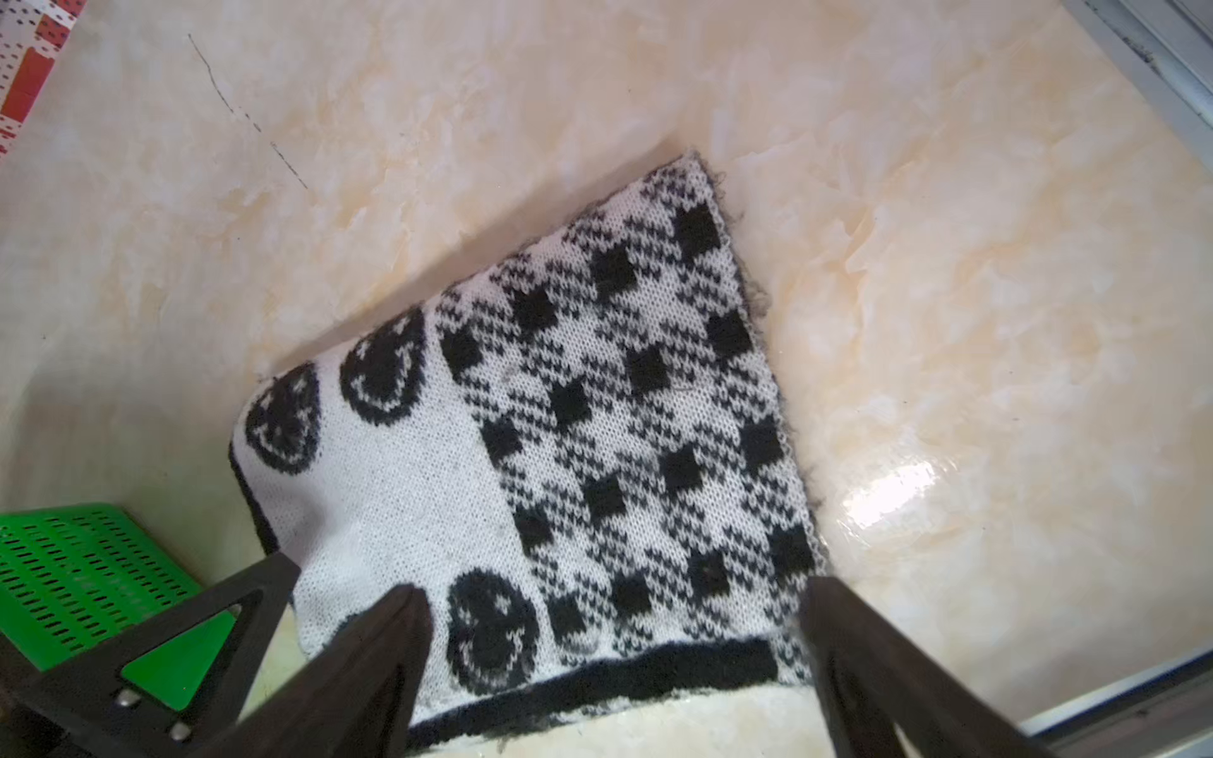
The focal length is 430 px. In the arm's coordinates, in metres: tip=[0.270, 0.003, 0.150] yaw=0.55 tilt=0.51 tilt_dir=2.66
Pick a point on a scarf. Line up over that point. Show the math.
Scarf: at (526, 427)
Going straight down, the gripper lands at: (671, 487)
Offset right in the image ≈ -0.070 m
Offset up in the image ≈ 0.024 m
Image right, in the arm's axes = (cos(yaw), sin(yaw)) = (cos(0.55), sin(0.55)) = (0.853, 0.523)
Image up, in the arm's axes = (-sin(yaw), cos(yaw)) = (-0.523, 0.853)
Move = offset right * image right + offset up * image up = -0.070 * (0.853, 0.523) + 0.024 * (-0.523, 0.853) = (-0.072, -0.016) m
Target = tip + move = (0.270, 0.003) + (-0.072, -0.016) = (0.198, -0.013) m
Distance to move = sqrt((-0.072)^2 + (-0.016)^2) = 0.074 m
Lined up already (within 0.02 m)? 0.074 >= 0.02, so no
